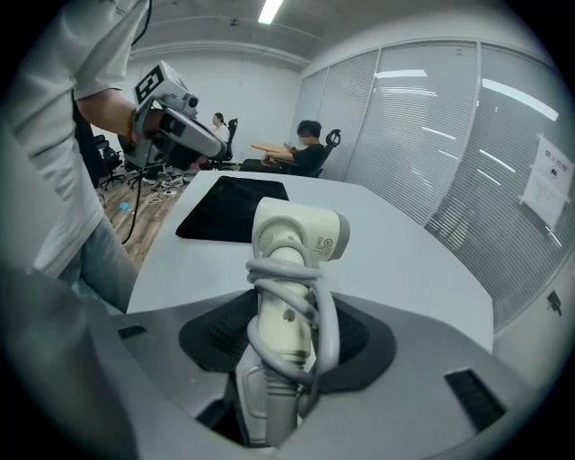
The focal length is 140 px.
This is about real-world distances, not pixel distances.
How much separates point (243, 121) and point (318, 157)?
255.8 centimetres

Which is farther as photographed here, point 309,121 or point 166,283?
point 309,121

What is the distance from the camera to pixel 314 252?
5.51 inches

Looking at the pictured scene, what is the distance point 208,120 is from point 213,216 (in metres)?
3.514

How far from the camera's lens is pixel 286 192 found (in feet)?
1.496

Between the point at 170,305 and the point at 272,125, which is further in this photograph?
the point at 272,125

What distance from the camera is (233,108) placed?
7.745 ft

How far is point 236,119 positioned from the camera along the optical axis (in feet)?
7.320

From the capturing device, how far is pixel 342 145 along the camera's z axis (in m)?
1.545

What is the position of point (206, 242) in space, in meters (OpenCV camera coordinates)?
(-0.147, 0.027, 0.227)

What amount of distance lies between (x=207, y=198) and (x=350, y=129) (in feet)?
6.003

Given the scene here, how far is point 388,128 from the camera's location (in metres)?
0.960

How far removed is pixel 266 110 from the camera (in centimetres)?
257.5

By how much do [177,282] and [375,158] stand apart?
1.642m

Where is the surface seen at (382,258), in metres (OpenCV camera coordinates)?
(0.222, 0.073, 0.279)

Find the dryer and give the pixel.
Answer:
(294, 236)

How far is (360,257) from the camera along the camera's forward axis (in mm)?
270

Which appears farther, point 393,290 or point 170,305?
point 393,290
